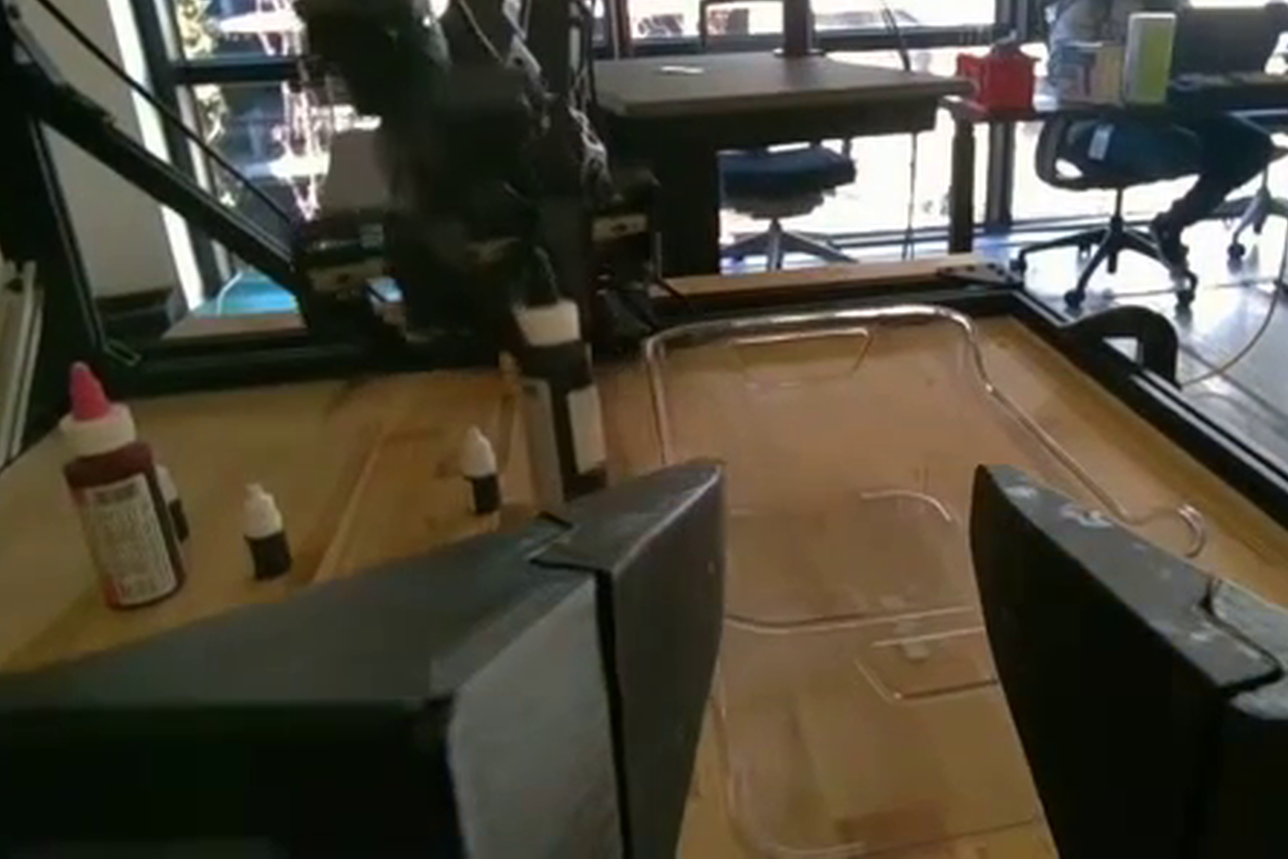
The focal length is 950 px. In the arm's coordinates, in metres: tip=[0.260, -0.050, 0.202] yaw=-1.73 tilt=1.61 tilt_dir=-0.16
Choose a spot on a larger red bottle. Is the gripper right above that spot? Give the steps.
Larger red bottle: pixel (111, 477)
Going straight down, the gripper lands: below the image
Offset right in the image ≈ -0.318 m
Offset up in the image ≈ 0.288 m
Image right, in the arm's axes = (cos(yaw), sin(yaw)) = (cos(-1.73), sin(-1.73)) = (-0.159, -0.987)
Image up, in the arm's axes = (-sin(yaw), cos(yaw)) = (0.987, -0.159)
Move = offset right * image right + offset up * image up = -0.318 * (-0.159, -0.987) + 0.288 * (0.987, -0.159) = (0.335, 0.268) m
New position = tip + move = (0.260, -0.050) + (0.335, 0.268) = (0.595, 0.218) m
Distance to move = sqrt(0.335^2 + 0.268^2) = 0.429 m
Lined up (within 0.02 m)? 0.429 >= 0.02, so no
